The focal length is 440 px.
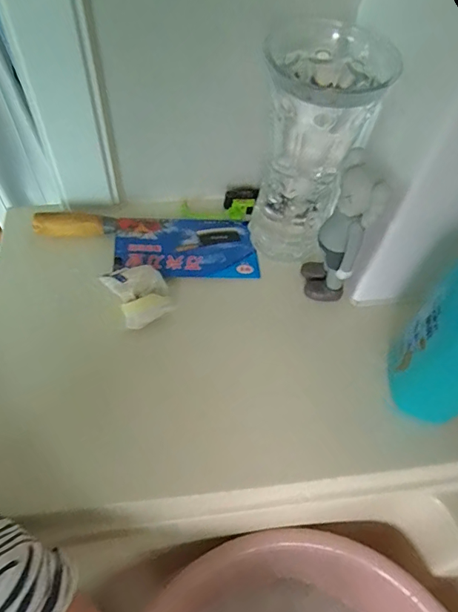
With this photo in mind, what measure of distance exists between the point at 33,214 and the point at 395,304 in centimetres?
45.8

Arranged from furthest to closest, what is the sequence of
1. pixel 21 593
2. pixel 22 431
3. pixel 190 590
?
pixel 22 431
pixel 190 590
pixel 21 593

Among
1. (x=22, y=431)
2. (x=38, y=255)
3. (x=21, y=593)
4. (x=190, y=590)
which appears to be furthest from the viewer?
(x=38, y=255)

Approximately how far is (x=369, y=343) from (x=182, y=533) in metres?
0.290

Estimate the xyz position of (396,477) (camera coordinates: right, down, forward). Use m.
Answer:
(0.167, 0.171, 0.439)

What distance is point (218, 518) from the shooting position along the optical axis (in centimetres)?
43.1

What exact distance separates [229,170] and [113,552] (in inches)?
20.11

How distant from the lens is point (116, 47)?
1.451 ft

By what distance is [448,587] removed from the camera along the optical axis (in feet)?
1.694

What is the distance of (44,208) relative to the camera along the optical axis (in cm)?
57.0

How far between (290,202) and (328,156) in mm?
73

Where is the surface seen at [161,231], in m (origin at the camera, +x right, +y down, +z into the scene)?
(-0.087, -0.097, 0.562)

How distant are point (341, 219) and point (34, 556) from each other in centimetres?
39.0

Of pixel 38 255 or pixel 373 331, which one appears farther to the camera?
pixel 38 255

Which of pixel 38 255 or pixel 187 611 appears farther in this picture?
pixel 38 255

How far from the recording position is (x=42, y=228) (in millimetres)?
544

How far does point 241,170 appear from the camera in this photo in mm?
660

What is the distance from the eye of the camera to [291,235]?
0.526 m

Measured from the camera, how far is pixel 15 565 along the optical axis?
0.306m

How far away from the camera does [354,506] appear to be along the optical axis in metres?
0.453

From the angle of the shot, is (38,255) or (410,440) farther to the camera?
(38,255)

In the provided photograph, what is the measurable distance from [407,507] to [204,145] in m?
0.505

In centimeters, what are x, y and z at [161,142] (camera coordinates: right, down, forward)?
(-9.0, -21.8, 57.9)
